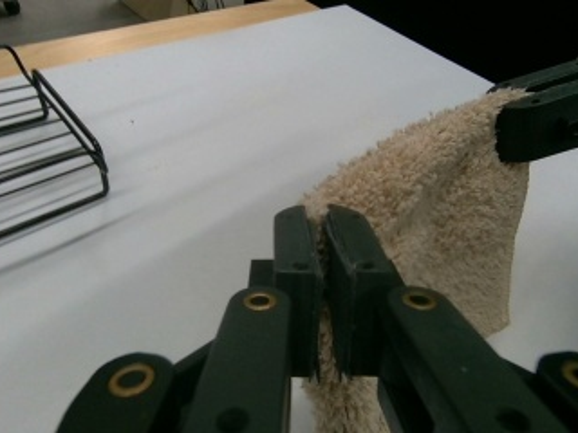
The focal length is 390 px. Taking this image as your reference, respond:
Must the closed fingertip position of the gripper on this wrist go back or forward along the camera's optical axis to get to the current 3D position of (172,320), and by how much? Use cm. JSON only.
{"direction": "forward", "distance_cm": 10.8}

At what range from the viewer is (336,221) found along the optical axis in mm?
99

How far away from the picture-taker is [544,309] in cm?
27.2

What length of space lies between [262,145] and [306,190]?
6.3 centimetres

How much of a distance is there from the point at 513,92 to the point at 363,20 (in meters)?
0.493

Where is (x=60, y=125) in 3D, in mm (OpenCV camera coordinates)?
(-189, -75, 316)

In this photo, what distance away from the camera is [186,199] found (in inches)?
11.25

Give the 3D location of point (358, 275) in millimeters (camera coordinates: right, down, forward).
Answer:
(13, 11, 77)

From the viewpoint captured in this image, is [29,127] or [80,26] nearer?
[29,127]

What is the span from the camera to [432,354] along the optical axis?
0.186ft

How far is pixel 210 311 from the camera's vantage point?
23.0cm

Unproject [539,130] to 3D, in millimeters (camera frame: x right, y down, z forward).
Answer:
(90, -31, 143)

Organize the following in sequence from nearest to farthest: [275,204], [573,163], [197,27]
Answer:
[275,204], [573,163], [197,27]

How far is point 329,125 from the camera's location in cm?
38.0

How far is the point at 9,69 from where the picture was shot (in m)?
0.387

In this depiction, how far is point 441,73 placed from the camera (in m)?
0.499

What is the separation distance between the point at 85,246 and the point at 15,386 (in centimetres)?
8.8

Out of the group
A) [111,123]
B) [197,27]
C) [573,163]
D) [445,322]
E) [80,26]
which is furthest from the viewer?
[80,26]

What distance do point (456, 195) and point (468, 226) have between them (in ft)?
0.059

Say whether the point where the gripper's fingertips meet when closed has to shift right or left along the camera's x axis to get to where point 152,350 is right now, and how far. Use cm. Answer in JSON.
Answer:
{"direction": "left", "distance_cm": 8.0}

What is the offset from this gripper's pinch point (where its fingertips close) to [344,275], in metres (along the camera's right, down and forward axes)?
(0.005, 0.005, -0.032)

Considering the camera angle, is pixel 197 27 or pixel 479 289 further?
pixel 197 27

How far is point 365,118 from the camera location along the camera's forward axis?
0.400 m

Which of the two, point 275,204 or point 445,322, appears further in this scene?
point 275,204

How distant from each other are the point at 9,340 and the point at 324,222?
0.630ft

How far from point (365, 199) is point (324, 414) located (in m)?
0.063

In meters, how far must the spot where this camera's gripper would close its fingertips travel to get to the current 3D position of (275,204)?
0.184
